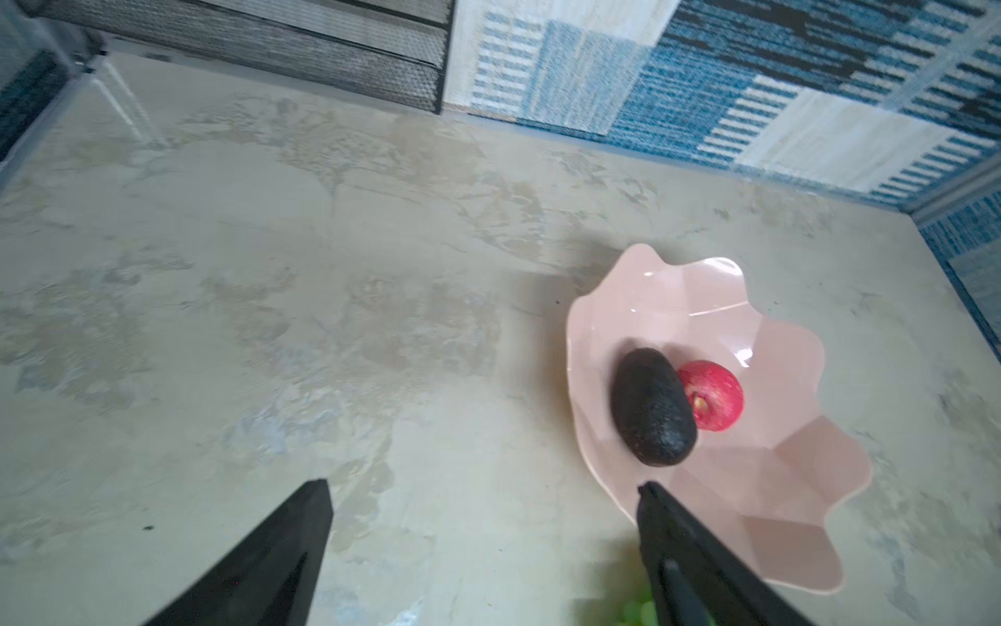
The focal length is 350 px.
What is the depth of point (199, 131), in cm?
35.3
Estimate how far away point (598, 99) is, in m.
0.455
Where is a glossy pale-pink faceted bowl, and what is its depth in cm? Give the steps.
Location: (763, 479)
Endpoints: (567, 338), (870, 475)
Size in pixels = sqrt((870 - 567)^2 + (475 - 338)^2) = 333 px
Real size: about 24.8 cm
Depth = focal length * real size / size in pixels = 350 * 24.8 / 333 = 26.1 cm
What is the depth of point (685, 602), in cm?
8.0
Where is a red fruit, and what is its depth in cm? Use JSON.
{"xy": [714, 392], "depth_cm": 28.3}
